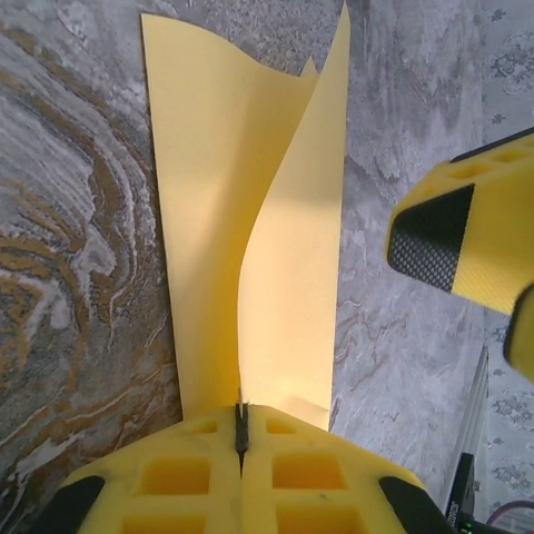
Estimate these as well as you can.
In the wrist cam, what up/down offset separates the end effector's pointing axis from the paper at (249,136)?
Jog 5.5 cm up.
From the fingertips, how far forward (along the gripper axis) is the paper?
About 4.2 cm.
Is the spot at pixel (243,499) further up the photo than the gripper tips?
No.
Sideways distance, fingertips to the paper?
About 0.2 cm to the right.
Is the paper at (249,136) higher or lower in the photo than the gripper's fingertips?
In the photo, the paper at (249,136) appears higher than the gripper's fingertips.
